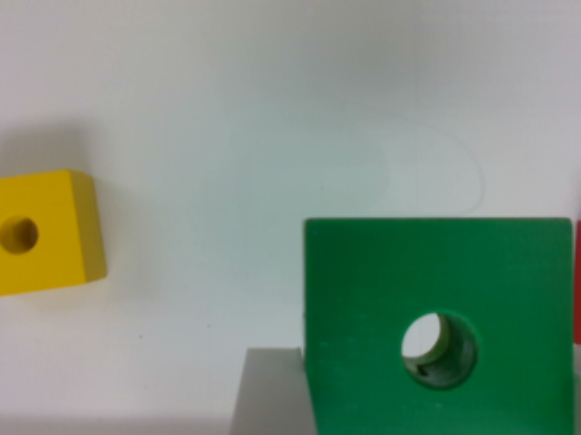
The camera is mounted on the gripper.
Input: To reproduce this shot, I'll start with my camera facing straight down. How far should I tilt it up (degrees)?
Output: 2 degrees
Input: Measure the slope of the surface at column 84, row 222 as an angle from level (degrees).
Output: 89 degrees
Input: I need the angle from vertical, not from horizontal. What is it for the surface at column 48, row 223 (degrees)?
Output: 88 degrees
